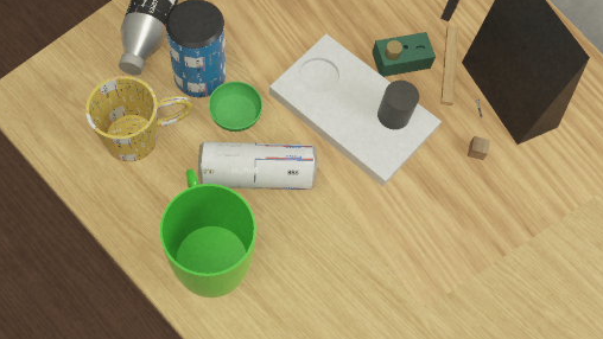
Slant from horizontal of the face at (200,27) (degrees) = 0
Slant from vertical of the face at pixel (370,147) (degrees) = 90
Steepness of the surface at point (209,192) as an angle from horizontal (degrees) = 89
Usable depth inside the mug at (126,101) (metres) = 0.077
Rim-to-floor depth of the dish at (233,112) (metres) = 0.019
